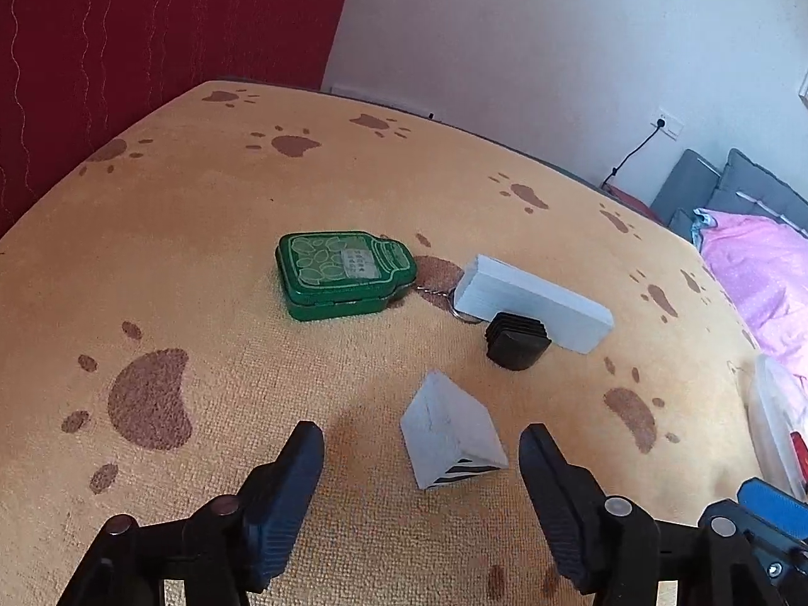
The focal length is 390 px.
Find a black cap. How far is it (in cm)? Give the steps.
Pixel: (515, 342)
Opposite edges: (491, 322), (539, 358)
Apparent size = sqrt((539 - 491)^2 + (358 - 322)^2) = 60 px
Real size: about 3.0 cm
Depth = focal length * real size / apparent size = 390 * 3.0 / 60 = 19.5 cm
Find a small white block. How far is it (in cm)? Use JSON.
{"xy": [449, 443], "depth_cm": 11.3}
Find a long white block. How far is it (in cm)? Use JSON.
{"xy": [534, 295], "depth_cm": 19.1}
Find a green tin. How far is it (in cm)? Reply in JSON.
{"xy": [343, 276], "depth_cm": 16.8}
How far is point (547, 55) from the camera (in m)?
1.142
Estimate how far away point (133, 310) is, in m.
0.137
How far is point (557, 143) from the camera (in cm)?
139.4
